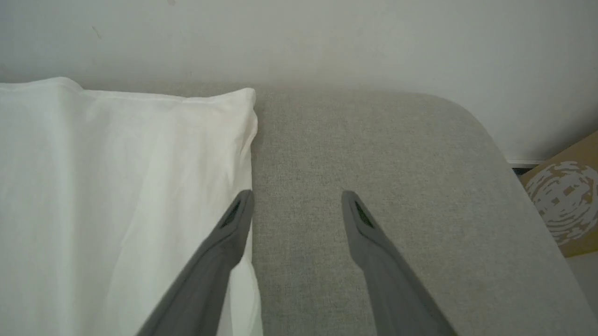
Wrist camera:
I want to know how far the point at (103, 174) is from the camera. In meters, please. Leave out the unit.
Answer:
0.181
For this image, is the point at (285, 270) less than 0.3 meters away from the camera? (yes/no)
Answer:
Yes.
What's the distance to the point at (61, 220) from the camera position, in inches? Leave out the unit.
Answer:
6.3
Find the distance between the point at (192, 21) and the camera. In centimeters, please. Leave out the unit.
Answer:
31.8
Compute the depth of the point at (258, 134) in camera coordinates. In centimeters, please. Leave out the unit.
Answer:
23.3
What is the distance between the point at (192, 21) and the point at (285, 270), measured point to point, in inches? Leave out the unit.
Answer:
13.8
